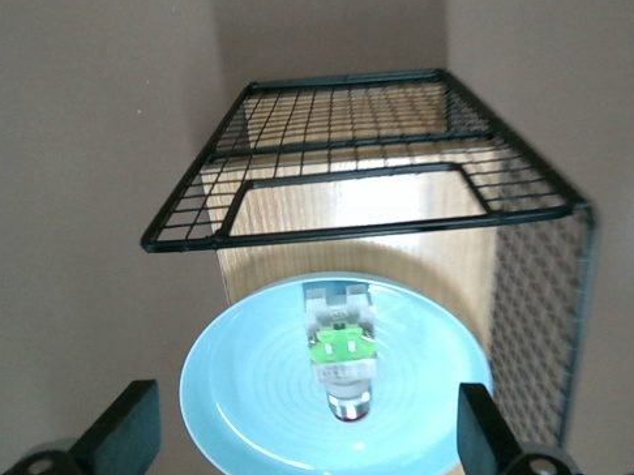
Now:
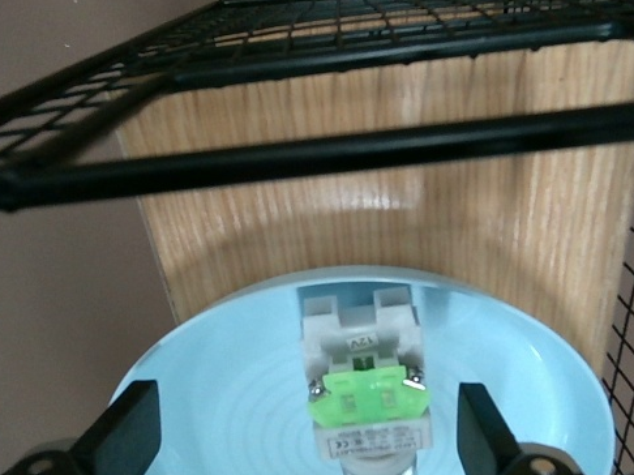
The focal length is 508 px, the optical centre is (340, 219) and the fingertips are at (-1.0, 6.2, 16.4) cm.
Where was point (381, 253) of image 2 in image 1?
[351, 264]
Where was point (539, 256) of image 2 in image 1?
[444, 268]
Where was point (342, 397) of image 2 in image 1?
[327, 345]
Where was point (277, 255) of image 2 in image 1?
[291, 264]
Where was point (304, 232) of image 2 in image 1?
[307, 252]
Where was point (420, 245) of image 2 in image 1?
[374, 261]
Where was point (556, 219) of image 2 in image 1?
[453, 248]
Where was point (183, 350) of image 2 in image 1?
[232, 321]
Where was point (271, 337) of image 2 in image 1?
[286, 313]
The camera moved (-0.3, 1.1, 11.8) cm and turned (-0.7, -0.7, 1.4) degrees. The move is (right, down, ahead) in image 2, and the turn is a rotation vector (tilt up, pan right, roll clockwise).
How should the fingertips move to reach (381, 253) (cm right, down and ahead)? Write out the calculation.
In image 1: (351, 264)
Lens distortion: small
Without the rotation = (351, 264) rotated by (0.7, 0.7, -1.4) degrees = (358, 257)
Parallax in x = 358 - 381 = -23 px
Pixels from centre = 358 - 340 = 18 px
Depth = (focal length * move right - pixels from centre * move ahead) / parallax = (508 * (-0.3) - 18 * 11.8) / (-23) = (-152.4 - 212.4) / (-23) = -364.8 / (-23) = 15.9 cm
Right of the camera = (x - centre x) * depth / focal length = (381 - 340) * 15.9 / 508 = 1.3 cm
Down from the camera = (y - centre y) * depth / focal length = (253 - 219) * 15.9 / 508 = 1.1 cm
Offset = (right, down, depth) - fingertips = (1.3, 1.1, 15.9) - (-1.0, 6.2, 16.4) = (2.3, -5.1, -0.5) cm
Would closing now pinch that exact spot? no
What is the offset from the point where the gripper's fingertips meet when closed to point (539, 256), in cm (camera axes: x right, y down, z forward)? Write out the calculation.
In image 1: (444, 268)
Lens distortion: small
Without the rotation = (444, 268) rotated by (0.7, 0.7, -1.4) degrees = (451, 259)
Parallax in x = 451 - 539 = -88 px
Pixels from centre = 451 - 340 = 111 px
Depth = (focal length * move right - pixels from centre * move ahead) / parallax = (508 * (-0.3) - 111 * 11.8) / (-88) = (-152.4 - 1309.8) / (-88) = -1462.2 / (-88) = 16.6 cm
Right of the camera = (x - centre x) * depth / focal length = (539 - 340) * 16.6 / 508 = 6.5 cm
Down from the camera = (y - centre y) * depth / focal length = (256 - 219) * 16.6 / 508 = 1.2 cm
Offset = (right, down, depth) - fingertips = (6.5, 1.2, 16.6) - (-1.0, 6.2, 16.4) = (7.5, -5.0, 0.2) cm
Would closing now pinch that exact spot? no
